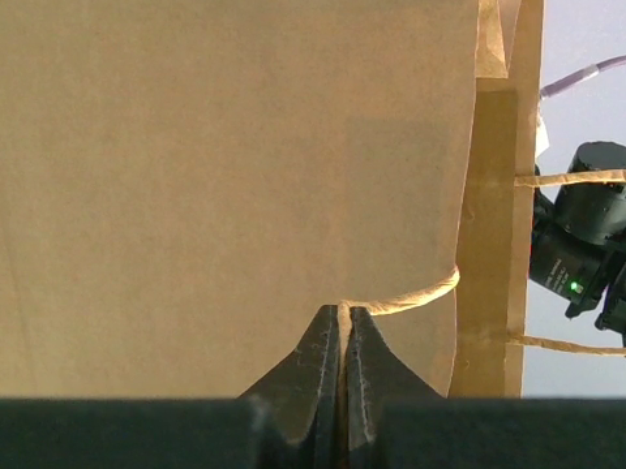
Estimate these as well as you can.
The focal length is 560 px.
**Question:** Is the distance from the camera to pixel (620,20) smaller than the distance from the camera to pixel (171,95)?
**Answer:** no

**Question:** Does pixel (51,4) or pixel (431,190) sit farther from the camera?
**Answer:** pixel (51,4)

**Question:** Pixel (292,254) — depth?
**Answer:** 19.9 cm

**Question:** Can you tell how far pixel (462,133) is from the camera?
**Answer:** 16.2 cm

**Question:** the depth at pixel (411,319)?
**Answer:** 18.0 cm

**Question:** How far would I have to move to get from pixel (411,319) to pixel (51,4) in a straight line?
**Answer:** 18.9 cm

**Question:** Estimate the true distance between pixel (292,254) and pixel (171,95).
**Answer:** 7.4 cm

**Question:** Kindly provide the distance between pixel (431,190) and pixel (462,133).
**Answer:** 2.0 cm

